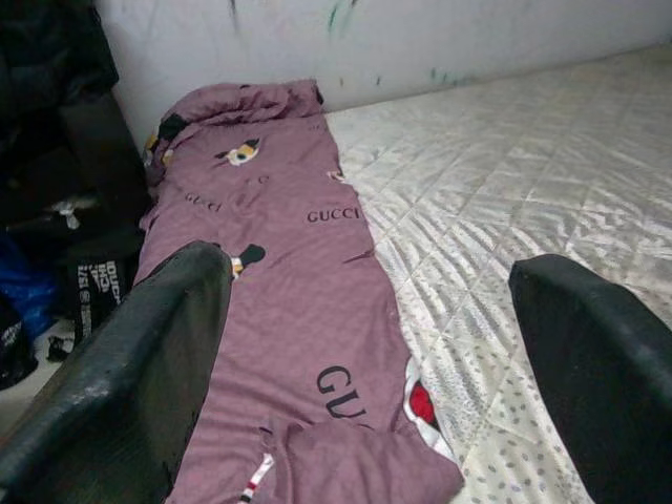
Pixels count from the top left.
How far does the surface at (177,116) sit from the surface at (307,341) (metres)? about 0.94 m
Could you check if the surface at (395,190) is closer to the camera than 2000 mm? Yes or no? yes
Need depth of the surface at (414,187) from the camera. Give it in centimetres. about 92 cm
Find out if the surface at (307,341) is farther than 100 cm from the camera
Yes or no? no
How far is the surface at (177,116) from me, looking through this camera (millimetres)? about 1259 mm
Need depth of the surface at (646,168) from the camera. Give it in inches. about 34 in
